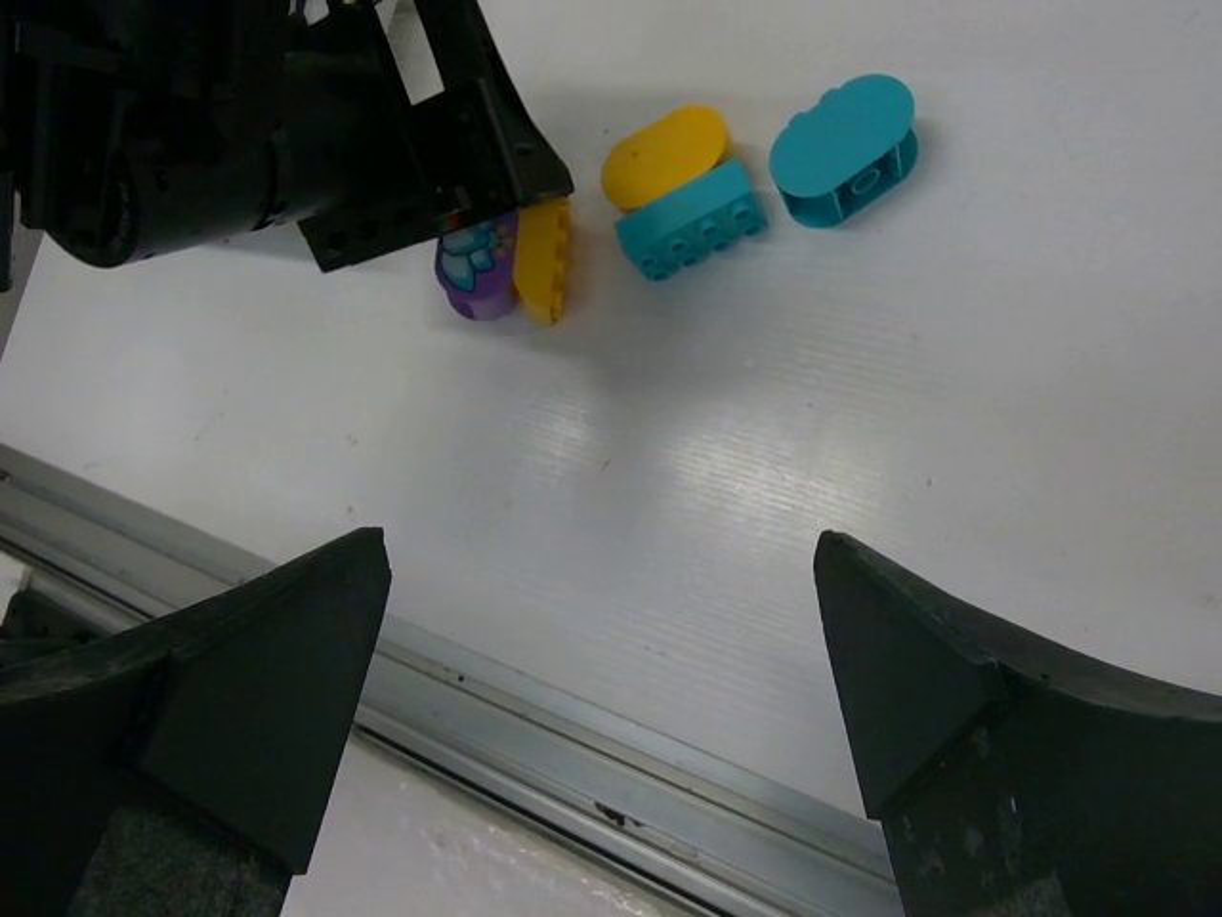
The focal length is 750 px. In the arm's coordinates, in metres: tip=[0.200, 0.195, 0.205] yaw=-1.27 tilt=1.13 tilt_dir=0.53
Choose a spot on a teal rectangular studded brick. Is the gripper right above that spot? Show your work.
Teal rectangular studded brick: pixel (692, 218)
Going straight down, the gripper lands at: (809, 584)
Error right in the picture ~ -0.036 m
Error up in the picture ~ 0.159 m
Picture right, in the arm's axes = (cos(yaw), sin(yaw)) = (cos(-1.27), sin(-1.27)) = (0.296, -0.955)
Picture up, in the arm's axes = (-sin(yaw), cos(yaw)) = (0.955, 0.296)
Move = error right * picture right + error up * picture up = -0.036 * (0.296, -0.955) + 0.159 * (0.955, 0.296) = (0.141, 0.081) m
Goal = tip + move = (0.200, 0.195) + (0.141, 0.081) = (0.341, 0.276) m
Length of the move = sqrt(0.141**2 + 0.081**2) = 0.163 m
Lined up (within 0.02 m)? 0.163 >= 0.02, so no
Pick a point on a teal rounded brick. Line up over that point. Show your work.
Teal rounded brick: pixel (844, 151)
Going straight down, the gripper lands at: (809, 584)
Error right in the picture ~ 0.031 m
Error up in the picture ~ 0.175 m
Picture right, in the arm's axes = (cos(yaw), sin(yaw)) = (cos(-1.27), sin(-1.27)) = (0.296, -0.955)
Picture up, in the arm's axes = (-sin(yaw), cos(yaw)) = (0.955, 0.296)
Move = error right * picture right + error up * picture up = 0.031 * (0.296, -0.955) + 0.175 * (0.955, 0.296) = (0.176, 0.022) m
Goal = tip + move = (0.200, 0.195) + (0.176, 0.022) = (0.376, 0.217) m
Length of the move = sqrt(0.176**2 + 0.022**2) = 0.177 m
Lined up before the move (within 0.02 m)? 0.177 >= 0.02, so no
